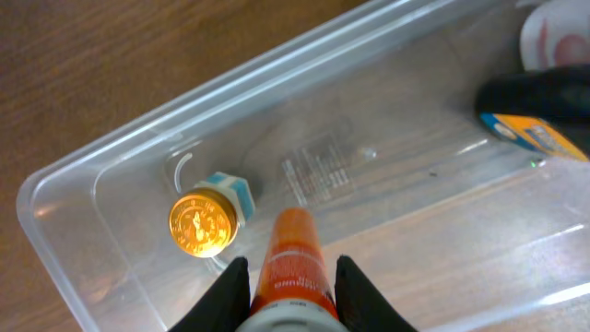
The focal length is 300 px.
camera-to-spot at (179, 68) distance - 21.4 cm.
camera-to-spot at (387, 295) distance - 23.1 cm.
camera-to-spot at (518, 228) distance - 21.3 cm.
